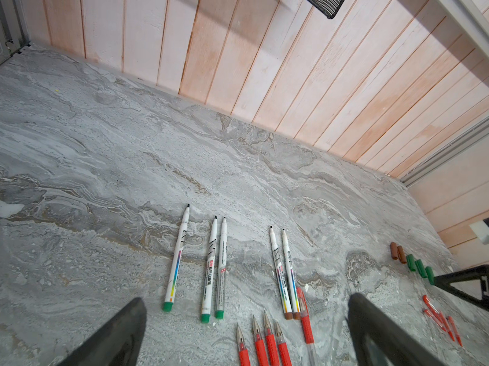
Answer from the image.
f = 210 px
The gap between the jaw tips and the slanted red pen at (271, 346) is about 19.9 centimetres.
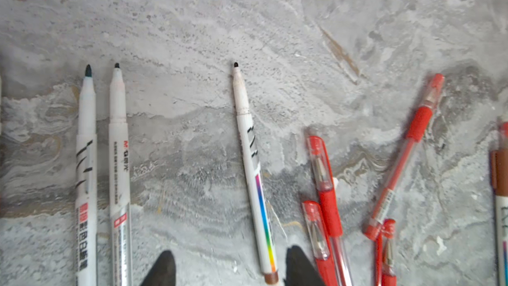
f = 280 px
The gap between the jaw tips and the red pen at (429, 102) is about 21.9 centimetres.
